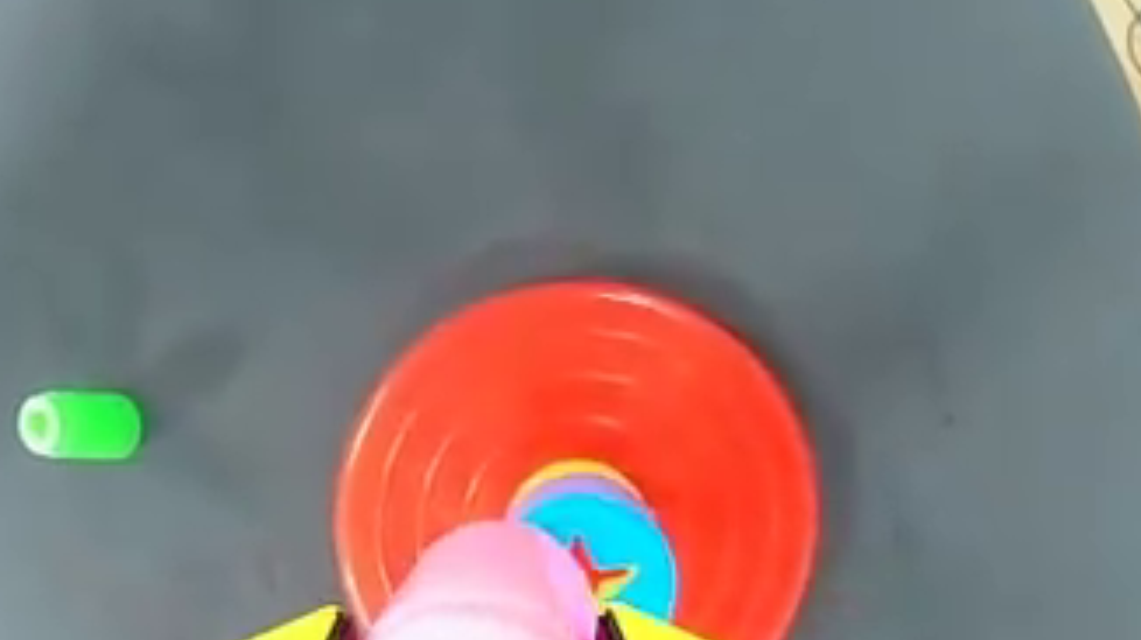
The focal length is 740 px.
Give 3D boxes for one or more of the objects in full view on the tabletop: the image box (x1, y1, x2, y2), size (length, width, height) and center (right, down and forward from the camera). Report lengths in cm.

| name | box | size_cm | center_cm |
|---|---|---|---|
| green plastic cylinder | [18, 388, 144, 462] | [2.6, 2.5, 5.3] | [-18.7, 4.0, 24.2] |

